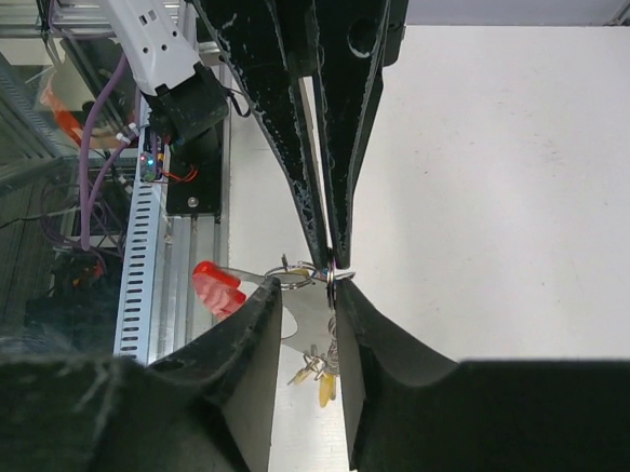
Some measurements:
> How far is the spot at column 621, row 44 from where the picture was taken?
Options: 18.5 inches | 28.4 inches | 12.1 inches | 43.4 inches
28.4 inches
> How far is the spot at column 119, row 21 from where the picture was taken?
Options: 15.4 inches | 28.5 inches
15.4 inches
> How far is the spot at column 65, row 169 from where the picture was taken?
Options: 21.1 inches | 43.3 inches | 88.8 inches
43.3 inches
> How far is the spot at column 335, row 400 from where the picture was taken?
Options: 18.2 inches | 33.0 inches | 10.1 inches
18.2 inches
